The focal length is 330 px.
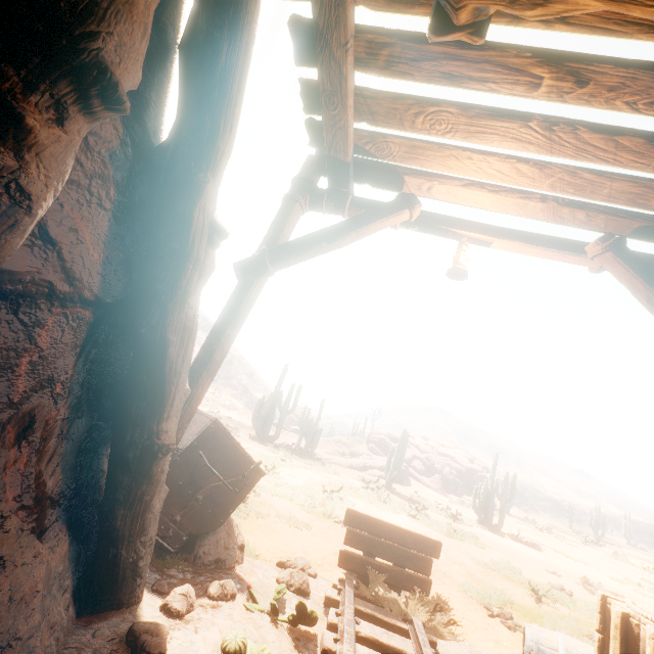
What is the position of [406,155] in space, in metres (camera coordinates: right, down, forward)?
(0.82, -1.78, 3.40)

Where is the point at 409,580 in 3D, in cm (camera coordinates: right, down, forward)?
(96, 296, 381)

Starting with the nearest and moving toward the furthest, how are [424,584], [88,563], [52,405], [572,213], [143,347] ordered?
[52,405] < [143,347] < [88,563] < [572,213] < [424,584]

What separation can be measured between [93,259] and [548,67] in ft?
10.6

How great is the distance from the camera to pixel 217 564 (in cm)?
356

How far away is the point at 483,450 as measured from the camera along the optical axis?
77250 mm

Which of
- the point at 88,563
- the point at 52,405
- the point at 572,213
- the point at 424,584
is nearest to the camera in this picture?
the point at 52,405

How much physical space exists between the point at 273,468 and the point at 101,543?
421 inches

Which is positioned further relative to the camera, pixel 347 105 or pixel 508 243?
pixel 508 243

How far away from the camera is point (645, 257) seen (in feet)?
11.2

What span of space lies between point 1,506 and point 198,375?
185 cm

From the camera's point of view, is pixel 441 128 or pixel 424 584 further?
pixel 424 584

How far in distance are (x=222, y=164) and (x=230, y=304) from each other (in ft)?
5.86

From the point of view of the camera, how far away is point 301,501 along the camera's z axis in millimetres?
9398

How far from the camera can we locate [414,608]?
338 centimetres

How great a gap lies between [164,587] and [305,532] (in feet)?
15.7

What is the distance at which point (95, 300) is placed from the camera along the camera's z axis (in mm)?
1775

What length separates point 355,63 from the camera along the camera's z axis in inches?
106

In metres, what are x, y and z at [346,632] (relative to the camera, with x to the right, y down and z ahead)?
(0.17, 2.59, 2.78)

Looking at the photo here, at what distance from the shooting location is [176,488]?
3.39 meters

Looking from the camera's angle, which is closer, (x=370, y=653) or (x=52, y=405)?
(x=52, y=405)

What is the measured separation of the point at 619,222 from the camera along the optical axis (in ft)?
10.9

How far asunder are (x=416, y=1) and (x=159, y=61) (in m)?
1.73
